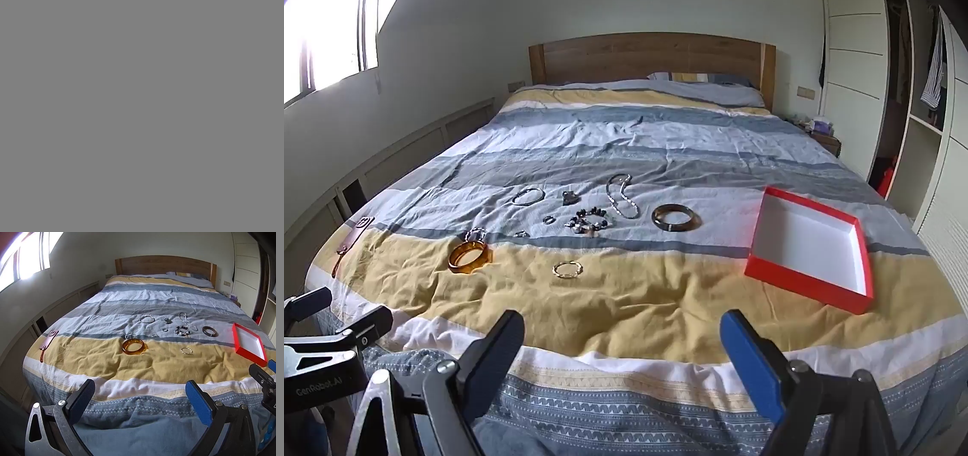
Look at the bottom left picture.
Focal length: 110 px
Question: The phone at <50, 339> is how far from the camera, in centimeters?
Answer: 45.6 cm

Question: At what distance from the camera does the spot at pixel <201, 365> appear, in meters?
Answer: 0.269 m

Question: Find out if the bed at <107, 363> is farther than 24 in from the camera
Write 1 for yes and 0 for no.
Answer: 0

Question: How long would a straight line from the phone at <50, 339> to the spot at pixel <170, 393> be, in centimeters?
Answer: 65.9 cm

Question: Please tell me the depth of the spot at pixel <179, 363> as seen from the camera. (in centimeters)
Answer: 28.0 cm

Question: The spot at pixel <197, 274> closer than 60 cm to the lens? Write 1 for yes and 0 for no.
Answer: 0

